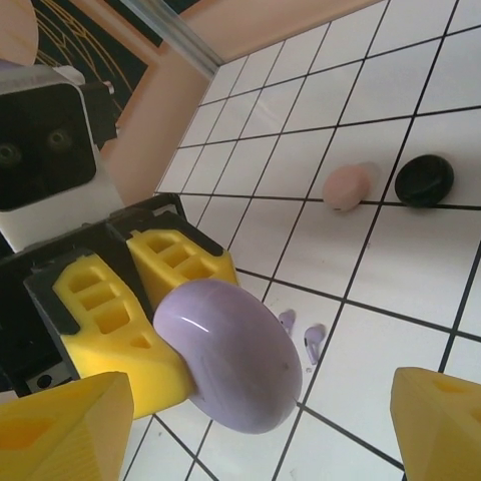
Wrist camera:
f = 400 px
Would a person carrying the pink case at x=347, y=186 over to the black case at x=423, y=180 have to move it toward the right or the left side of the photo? Right
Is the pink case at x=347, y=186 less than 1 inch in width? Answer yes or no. No
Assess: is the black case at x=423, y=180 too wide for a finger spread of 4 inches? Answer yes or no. No
